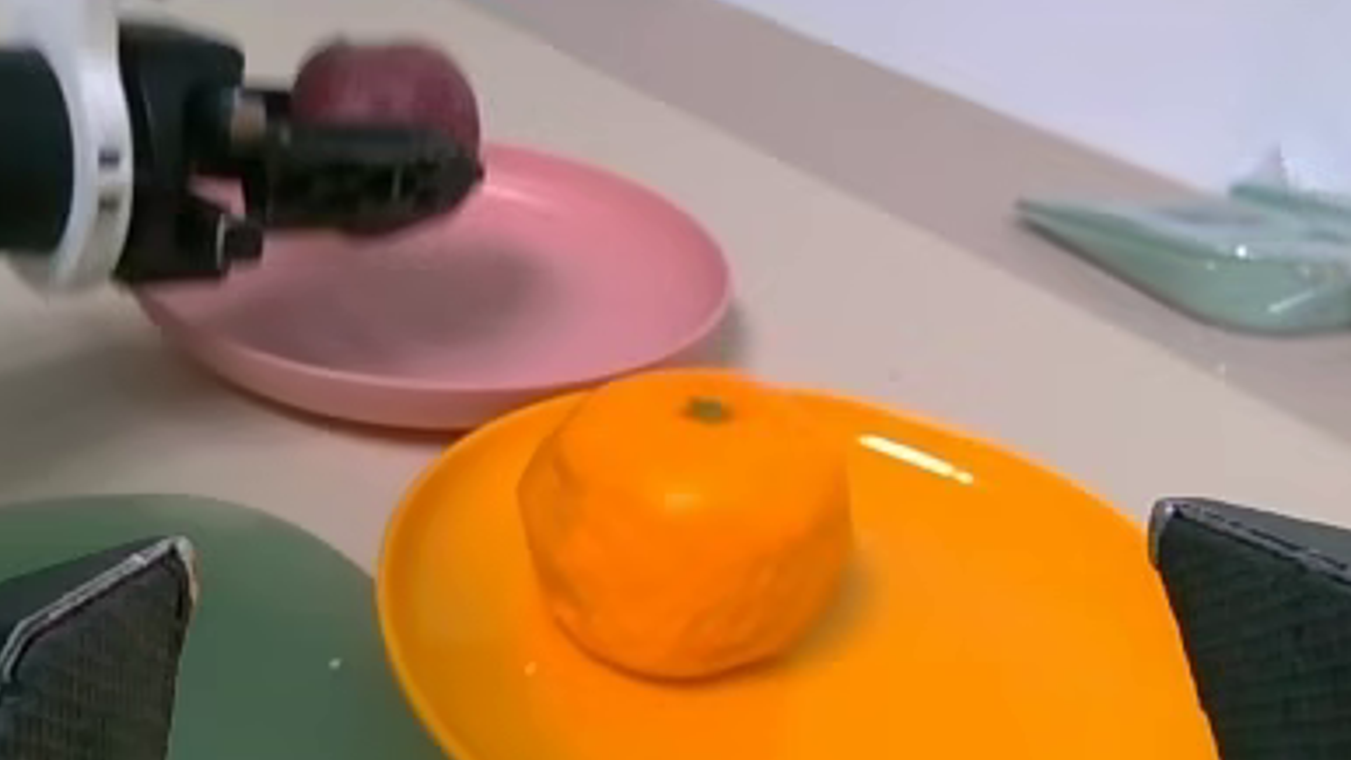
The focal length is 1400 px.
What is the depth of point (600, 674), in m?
0.30
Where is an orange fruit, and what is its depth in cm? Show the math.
Position in the image: (687, 537)
Edges: (526, 538), (847, 510)
Apparent span = √((847 − 526)² + (538 − 510)²) = 322 px
Real span ≈ 6.6 cm
Distance from the camera = focal length × real span / apparent span = 1400 × 6.6 / 322 = 28.7 cm
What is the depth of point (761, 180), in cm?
59.3
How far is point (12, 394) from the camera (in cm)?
37.2
